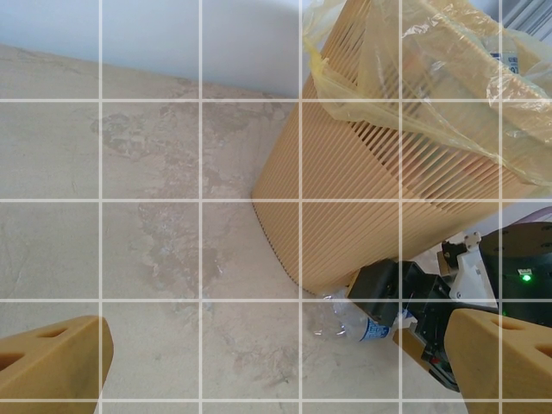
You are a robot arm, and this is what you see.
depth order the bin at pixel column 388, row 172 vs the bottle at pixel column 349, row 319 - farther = The bottle
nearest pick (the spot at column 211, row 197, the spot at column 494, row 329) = The spot at column 494, row 329
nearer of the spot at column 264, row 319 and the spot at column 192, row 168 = The spot at column 264, row 319
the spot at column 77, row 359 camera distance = 8 centimetres
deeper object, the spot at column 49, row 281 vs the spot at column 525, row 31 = The spot at column 525, row 31
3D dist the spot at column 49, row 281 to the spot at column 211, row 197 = 20 centimetres
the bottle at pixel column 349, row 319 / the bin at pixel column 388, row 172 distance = 21 centimetres
